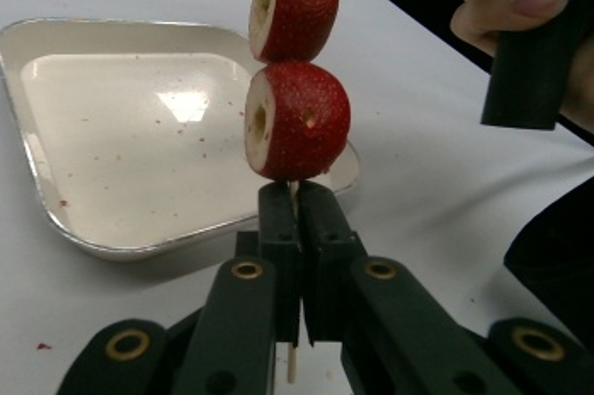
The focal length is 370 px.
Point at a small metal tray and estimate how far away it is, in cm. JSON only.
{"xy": [126, 89], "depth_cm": 20.0}
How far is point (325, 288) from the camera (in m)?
0.08
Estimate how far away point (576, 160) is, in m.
0.33
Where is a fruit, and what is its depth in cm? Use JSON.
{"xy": [297, 114], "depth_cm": 8.6}
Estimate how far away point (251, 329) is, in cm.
5.5
